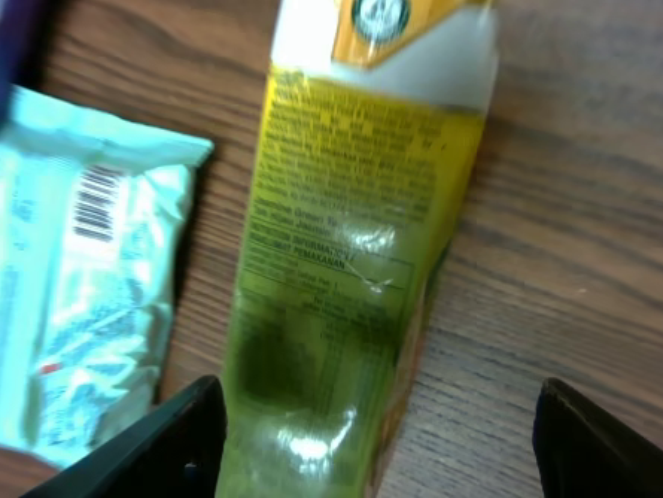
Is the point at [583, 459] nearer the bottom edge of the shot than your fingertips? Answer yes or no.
Yes.
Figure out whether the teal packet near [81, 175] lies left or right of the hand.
Left.
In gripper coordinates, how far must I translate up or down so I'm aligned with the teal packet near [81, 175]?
Up by 25 mm.
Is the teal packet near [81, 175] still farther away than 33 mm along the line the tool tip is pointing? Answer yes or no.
Yes.
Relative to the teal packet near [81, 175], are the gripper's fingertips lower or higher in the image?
Lower.
